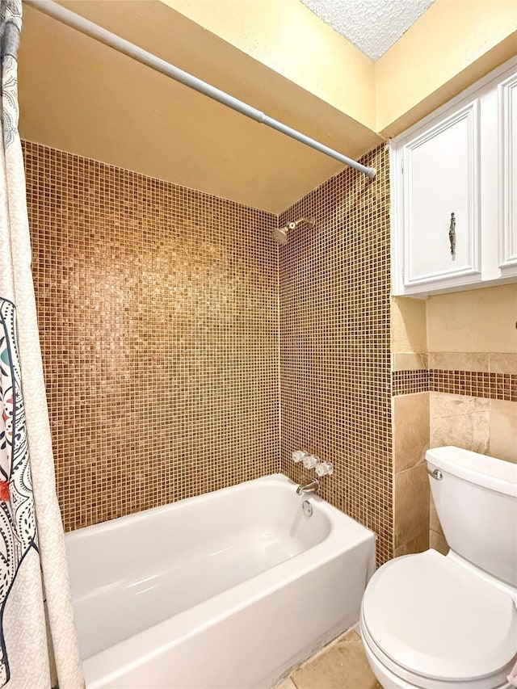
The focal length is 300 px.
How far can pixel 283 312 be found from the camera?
2105mm

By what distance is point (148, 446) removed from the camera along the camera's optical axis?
5.55ft

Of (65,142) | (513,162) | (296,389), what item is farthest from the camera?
(296,389)

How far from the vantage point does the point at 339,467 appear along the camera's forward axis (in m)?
1.66

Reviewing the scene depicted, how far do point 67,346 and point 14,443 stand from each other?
873mm

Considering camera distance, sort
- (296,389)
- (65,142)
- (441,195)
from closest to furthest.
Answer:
(441,195), (65,142), (296,389)

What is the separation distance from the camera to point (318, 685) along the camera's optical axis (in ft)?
3.90

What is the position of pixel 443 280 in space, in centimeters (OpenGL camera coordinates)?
(75, 26, -122)

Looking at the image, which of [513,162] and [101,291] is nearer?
[513,162]

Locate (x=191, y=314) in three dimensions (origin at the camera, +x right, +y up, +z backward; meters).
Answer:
(-0.40, 0.18, -1.80)

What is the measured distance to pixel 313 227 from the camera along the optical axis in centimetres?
185

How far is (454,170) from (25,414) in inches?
64.3

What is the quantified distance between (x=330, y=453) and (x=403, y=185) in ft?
4.61

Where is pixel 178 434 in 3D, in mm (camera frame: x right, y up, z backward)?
(-466, -525, -1769)

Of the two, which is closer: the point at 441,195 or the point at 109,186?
the point at 441,195

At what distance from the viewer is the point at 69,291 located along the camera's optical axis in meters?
1.50

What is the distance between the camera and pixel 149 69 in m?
1.04

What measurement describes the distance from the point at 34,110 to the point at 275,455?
2.20m

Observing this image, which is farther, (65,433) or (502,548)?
(65,433)

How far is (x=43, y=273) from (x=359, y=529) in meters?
1.97

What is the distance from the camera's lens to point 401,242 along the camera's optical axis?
137cm

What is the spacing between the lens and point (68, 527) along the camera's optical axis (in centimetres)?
151

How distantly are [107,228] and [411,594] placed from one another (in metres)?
2.06
